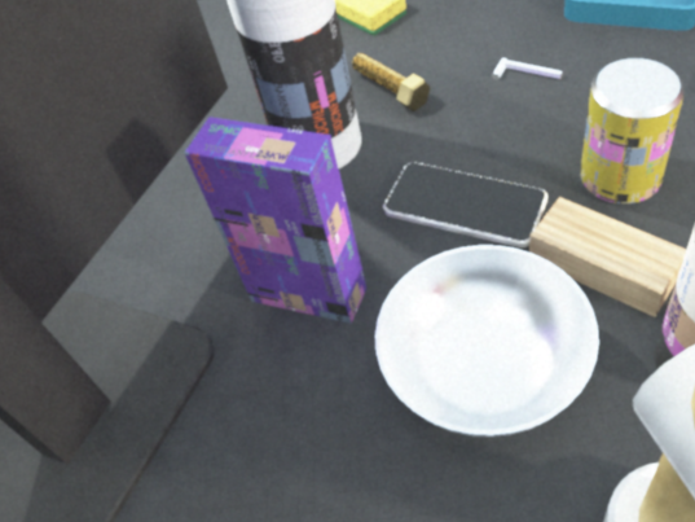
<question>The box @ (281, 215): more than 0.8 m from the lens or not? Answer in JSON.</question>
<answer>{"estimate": false}</answer>
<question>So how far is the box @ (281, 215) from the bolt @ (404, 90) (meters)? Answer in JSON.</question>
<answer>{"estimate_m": 0.286}</answer>
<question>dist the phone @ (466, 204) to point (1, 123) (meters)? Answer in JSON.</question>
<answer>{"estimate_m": 0.377}</answer>
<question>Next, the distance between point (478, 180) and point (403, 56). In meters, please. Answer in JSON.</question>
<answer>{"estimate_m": 0.223}</answer>
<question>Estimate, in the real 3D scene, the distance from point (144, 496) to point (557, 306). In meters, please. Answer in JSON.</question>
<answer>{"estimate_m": 0.341}</answer>
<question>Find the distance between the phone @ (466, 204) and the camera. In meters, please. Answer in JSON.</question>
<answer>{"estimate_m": 0.667}</answer>
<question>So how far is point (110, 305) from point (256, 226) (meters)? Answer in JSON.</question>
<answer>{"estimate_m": 0.186}</answer>
